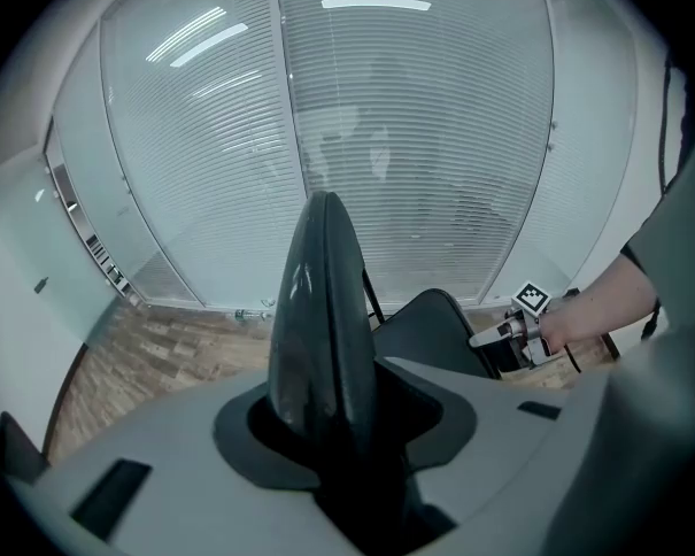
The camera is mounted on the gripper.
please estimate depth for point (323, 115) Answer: 476 millimetres
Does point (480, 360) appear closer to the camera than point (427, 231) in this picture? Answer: yes
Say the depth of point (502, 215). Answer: 674 millimetres
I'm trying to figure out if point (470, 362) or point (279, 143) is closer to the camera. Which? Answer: point (470, 362)
